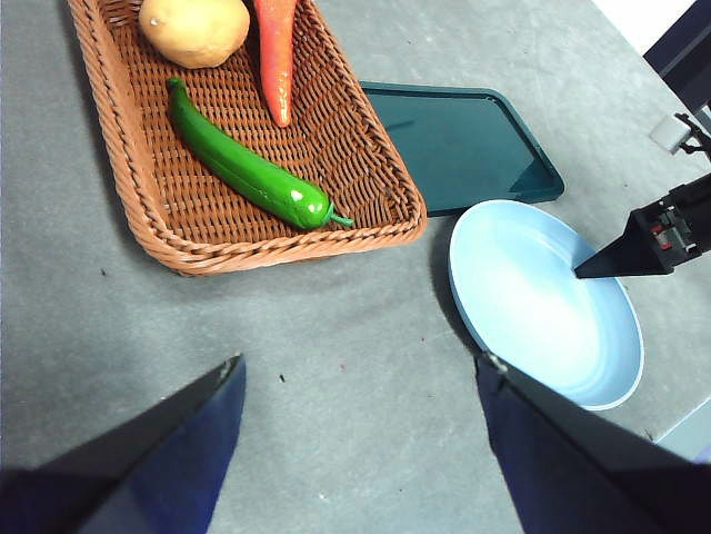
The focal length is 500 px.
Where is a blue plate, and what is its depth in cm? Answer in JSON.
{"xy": [567, 328], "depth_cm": 44.7}
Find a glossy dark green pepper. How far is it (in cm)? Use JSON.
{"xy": [297, 200], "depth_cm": 33.7}
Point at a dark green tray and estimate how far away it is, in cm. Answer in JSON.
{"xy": [468, 149], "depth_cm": 53.0}
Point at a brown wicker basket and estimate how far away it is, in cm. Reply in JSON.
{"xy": [201, 228], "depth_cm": 32.9}
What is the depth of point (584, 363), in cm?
42.9
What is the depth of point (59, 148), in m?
0.328
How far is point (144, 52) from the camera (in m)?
0.392
